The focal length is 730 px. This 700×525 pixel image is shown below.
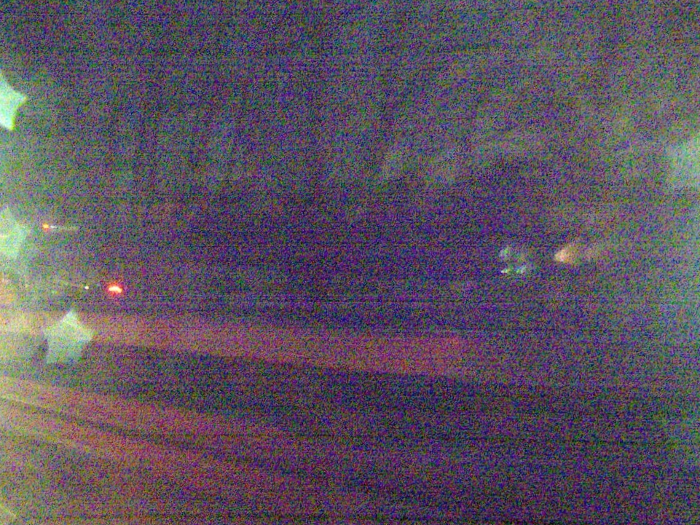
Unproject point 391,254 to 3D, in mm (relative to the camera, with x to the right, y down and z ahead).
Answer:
(1245, -246, 24280)

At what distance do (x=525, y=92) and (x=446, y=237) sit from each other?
8.51 meters

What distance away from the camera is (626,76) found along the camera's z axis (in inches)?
543

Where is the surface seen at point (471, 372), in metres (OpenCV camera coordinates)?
(4.30, 3.93, 28.00)

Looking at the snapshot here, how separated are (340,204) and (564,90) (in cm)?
622

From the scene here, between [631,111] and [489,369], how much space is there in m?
14.8

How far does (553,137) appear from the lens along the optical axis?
52.0 ft

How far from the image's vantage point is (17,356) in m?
18.0

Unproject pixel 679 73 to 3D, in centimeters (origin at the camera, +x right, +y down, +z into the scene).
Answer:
(557, -319, 1388)

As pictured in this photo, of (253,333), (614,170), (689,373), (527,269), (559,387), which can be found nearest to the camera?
(614,170)

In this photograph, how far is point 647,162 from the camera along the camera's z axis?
16.6 m

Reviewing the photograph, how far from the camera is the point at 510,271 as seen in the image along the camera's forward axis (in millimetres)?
30112

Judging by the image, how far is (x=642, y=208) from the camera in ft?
51.7

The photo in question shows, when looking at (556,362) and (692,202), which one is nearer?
(692,202)

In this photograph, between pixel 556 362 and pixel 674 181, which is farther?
pixel 556 362

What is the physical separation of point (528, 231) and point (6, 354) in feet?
60.5

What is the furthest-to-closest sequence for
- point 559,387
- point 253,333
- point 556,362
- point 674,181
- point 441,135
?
point 253,333 > point 556,362 > point 559,387 > point 441,135 > point 674,181

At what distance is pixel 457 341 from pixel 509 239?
44.0 feet

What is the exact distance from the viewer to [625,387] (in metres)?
25.6

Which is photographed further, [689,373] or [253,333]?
[253,333]

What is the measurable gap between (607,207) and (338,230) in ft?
18.2

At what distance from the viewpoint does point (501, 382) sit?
81.4 feet

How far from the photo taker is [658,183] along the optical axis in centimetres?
1529
